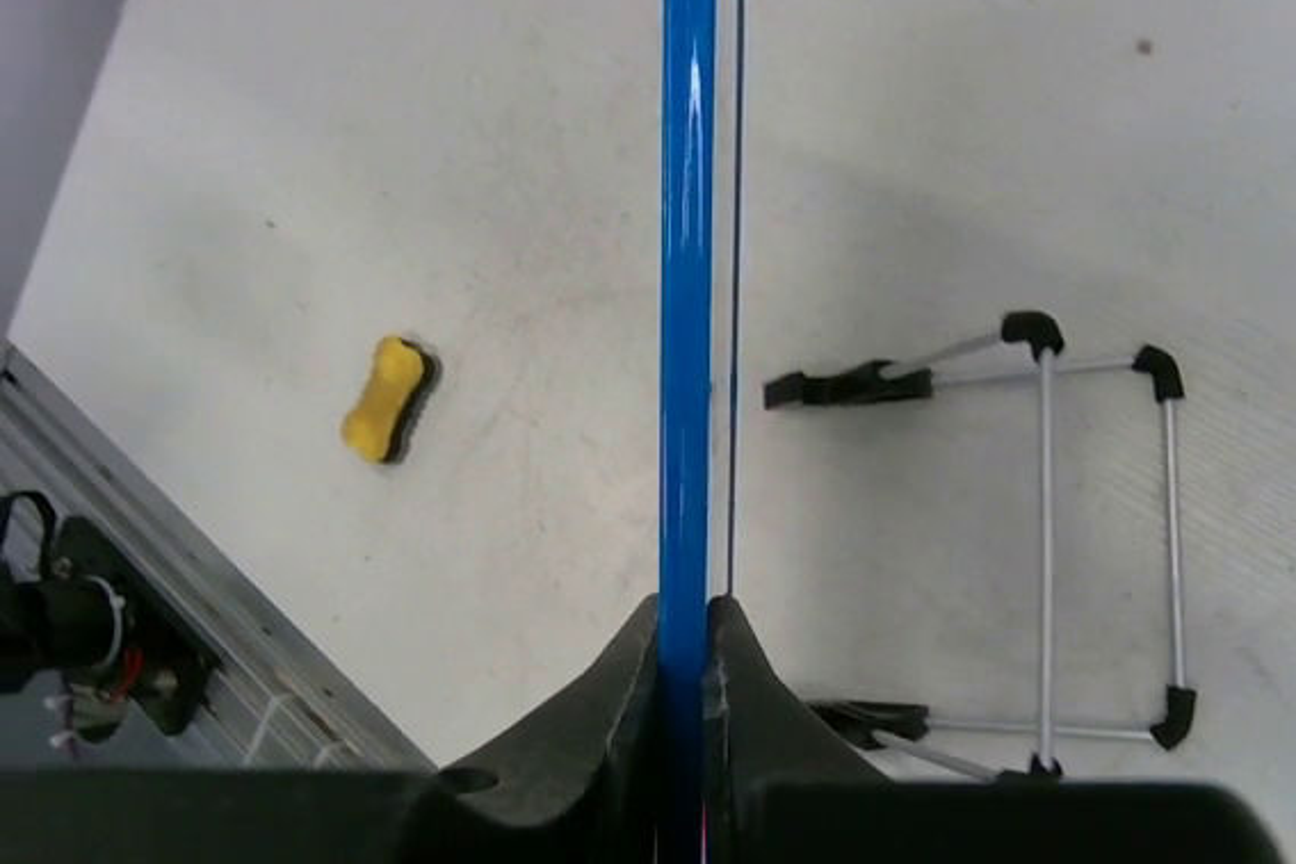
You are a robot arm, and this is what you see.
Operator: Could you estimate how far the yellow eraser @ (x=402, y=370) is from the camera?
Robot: 51.1cm
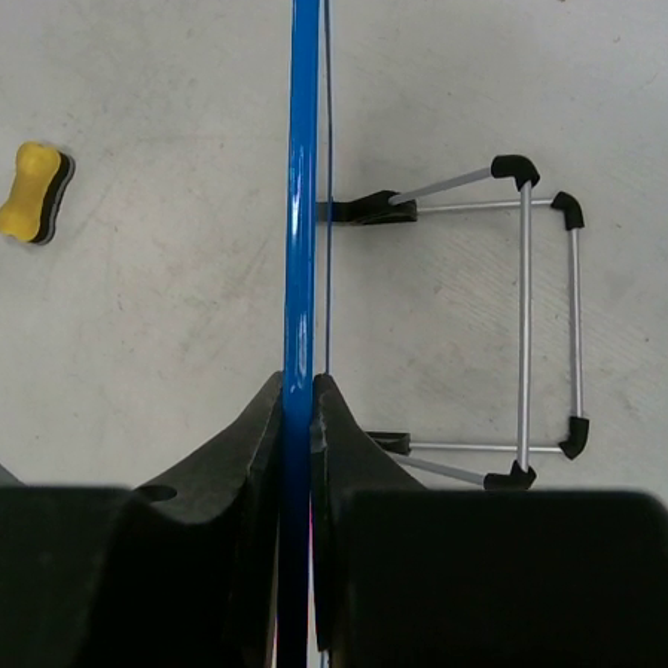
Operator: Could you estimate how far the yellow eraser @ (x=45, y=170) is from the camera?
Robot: 42.2cm
